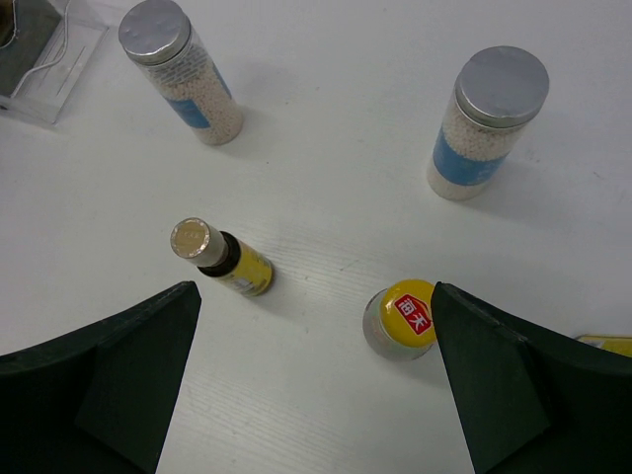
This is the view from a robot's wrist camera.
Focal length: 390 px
### hey which is further back, the surface at (x=301, y=198) or the tiny yellow-labelled bottle near (x=222, y=259)
The surface at (x=301, y=198)

### I want to know how far the surface at (x=92, y=90) is from the surface at (x=213, y=134). (in inches) A rough figure will do.
Approximately 8 inches

### How far is the tiny yellow-labelled bottle near (x=222, y=259) located from the surface at (x=86, y=273)? (in inches) A rough figure will do.
Approximately 9 inches

